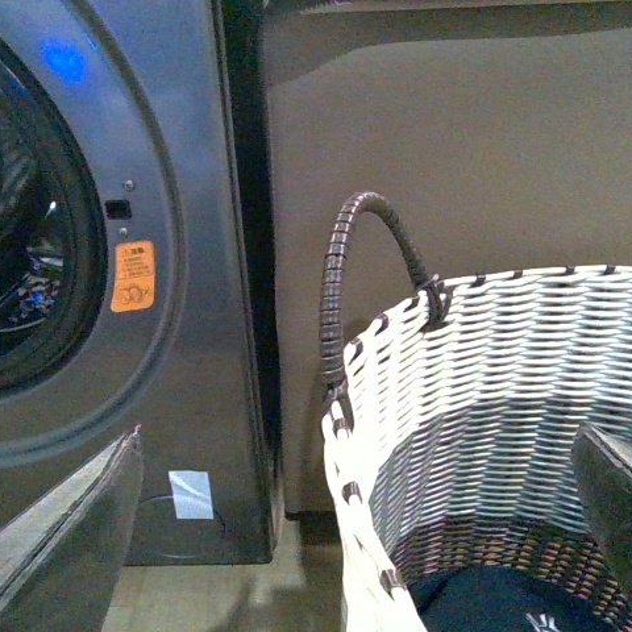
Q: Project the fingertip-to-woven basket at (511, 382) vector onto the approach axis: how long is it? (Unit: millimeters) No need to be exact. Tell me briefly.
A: Looks like 279 mm.
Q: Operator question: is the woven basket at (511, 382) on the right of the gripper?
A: Yes.
